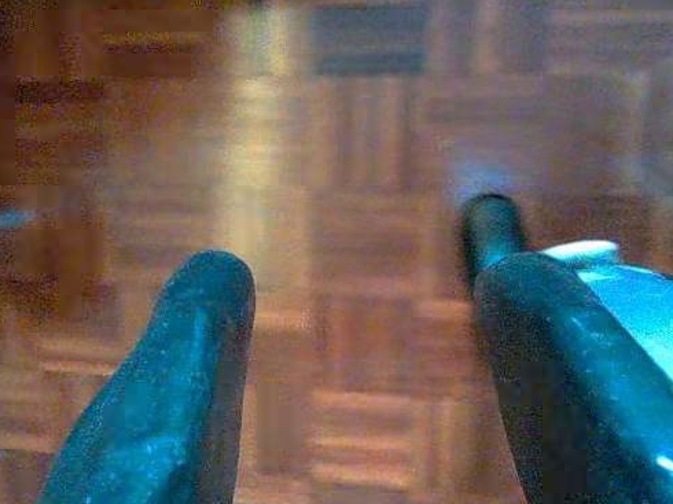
Tell me how far into the scene the spot at pixel (x=639, y=140) sits, measured from the camera. [meters]
Answer:
0.603 meters.
Tell me how far into the scene the spot at pixel (x=330, y=216) sits, measured from the camera. [meters]
Answer:
0.652 meters.
Tell me how far into the scene the spot at pixel (x=335, y=275) sits, measured from the camera. [meters]
Answer:
0.665 meters.
Tell me how far into the scene the spot at pixel (x=588, y=353) sits, measured from the camera. [meters]
Answer:
0.066 meters.
Tell me how far into the scene the spot at pixel (x=85, y=436) sits, measured from the camera. [meters]
Answer:
0.057 meters.
Tell me how far into the scene the spot at pixel (x=578, y=445) sits, measured from the camera. [meters]
Answer:
0.064 meters.
What's the length of the vector from the spot at pixel (x=578, y=445) to the spot at pixel (x=330, y=216) in meters?
Answer:
0.593 meters.
What's the camera's distance to the spot at pixel (x=640, y=99) in meters?
Answer:
0.597 meters.
